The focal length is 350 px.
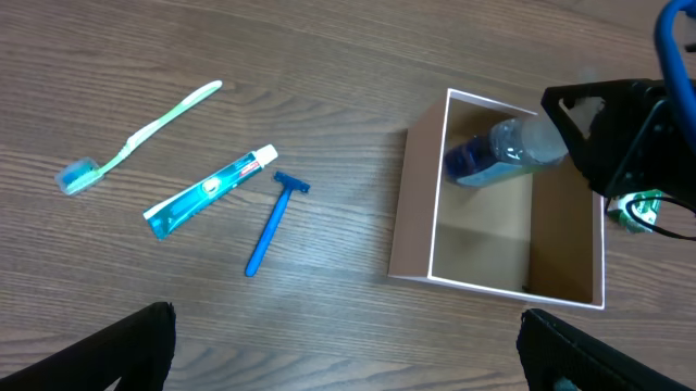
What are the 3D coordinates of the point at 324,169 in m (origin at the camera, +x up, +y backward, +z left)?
(0.031, -0.409, 0.028)

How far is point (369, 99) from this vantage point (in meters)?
0.441

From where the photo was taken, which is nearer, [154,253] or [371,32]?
[154,253]

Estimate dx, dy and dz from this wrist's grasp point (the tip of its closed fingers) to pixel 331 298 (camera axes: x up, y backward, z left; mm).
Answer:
(-76, -285, 19)

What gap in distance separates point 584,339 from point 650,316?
544 millimetres

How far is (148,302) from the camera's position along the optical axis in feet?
1.118

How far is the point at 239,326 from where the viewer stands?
0.354m

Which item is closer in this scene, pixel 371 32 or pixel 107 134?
pixel 107 134

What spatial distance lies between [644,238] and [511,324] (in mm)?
250

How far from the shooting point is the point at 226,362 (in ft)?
1.133

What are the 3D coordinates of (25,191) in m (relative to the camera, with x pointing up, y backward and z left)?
(0.005, -0.336, 0.312)

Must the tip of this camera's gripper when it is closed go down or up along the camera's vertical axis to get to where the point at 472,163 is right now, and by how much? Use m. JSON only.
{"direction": "up", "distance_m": 0.067}

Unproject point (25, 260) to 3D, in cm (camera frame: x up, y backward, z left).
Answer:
(-5.9, -32.5, 30.1)

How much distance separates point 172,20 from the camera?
40.6 cm

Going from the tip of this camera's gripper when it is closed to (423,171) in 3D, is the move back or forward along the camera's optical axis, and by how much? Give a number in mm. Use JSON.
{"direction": "forward", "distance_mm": 269}

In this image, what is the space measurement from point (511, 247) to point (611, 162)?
24.7 centimetres

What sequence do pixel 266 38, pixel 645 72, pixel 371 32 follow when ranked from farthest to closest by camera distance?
pixel 645 72 > pixel 371 32 > pixel 266 38

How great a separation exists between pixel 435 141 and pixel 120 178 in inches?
12.64

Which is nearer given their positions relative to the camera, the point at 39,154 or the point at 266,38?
the point at 39,154

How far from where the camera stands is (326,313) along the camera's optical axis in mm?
376

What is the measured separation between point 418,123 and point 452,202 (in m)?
0.107

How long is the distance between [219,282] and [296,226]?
3.83 inches

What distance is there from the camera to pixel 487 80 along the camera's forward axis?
1.598 ft

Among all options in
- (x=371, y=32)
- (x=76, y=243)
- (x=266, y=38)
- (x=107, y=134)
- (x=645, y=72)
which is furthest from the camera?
(x=645, y=72)

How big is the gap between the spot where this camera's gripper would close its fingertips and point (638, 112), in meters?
0.212

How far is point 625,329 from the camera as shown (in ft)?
1.490

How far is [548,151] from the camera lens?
300mm
